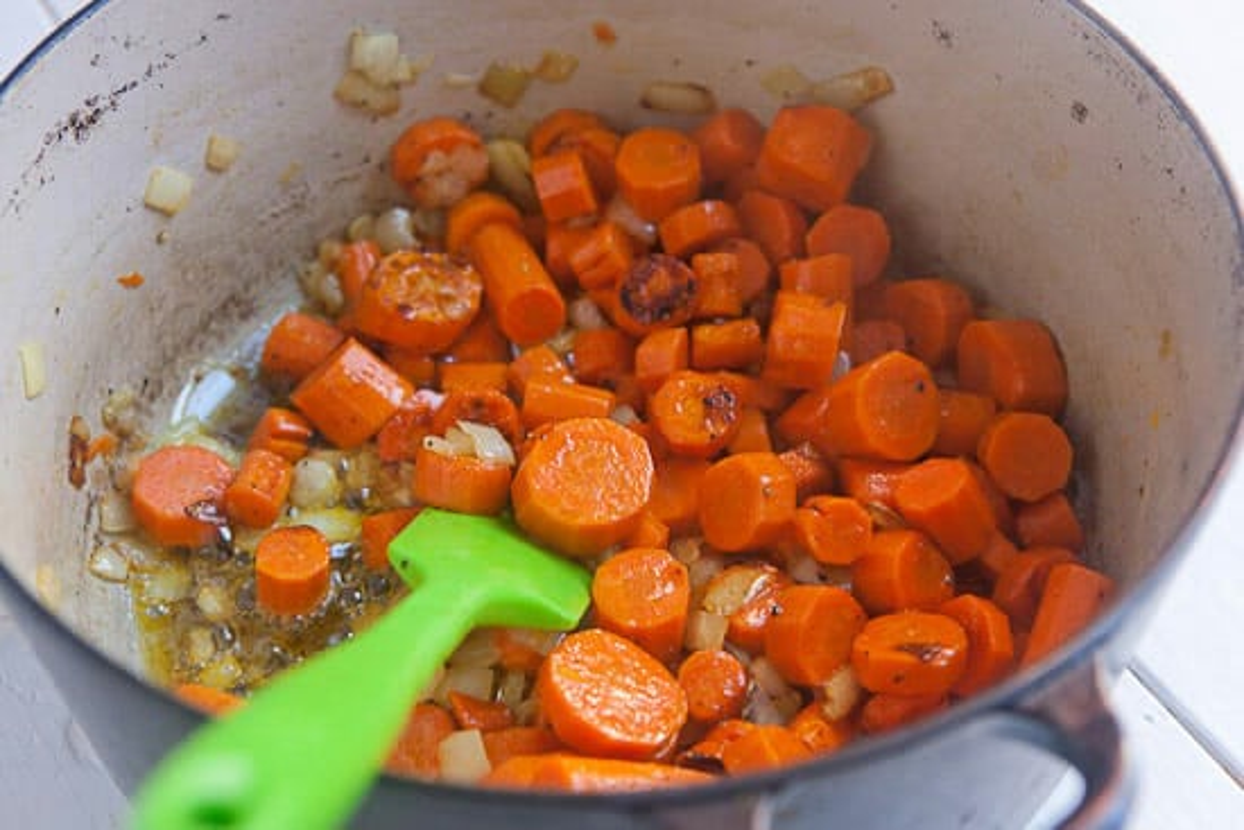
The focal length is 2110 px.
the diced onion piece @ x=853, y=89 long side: 22 millimetres
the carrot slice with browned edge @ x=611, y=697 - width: 26 millimetres
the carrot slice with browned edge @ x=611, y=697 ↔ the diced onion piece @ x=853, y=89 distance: 184 millimetres
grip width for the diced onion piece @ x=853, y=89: 10 millimetres
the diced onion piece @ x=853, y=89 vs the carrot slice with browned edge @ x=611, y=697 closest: the carrot slice with browned edge
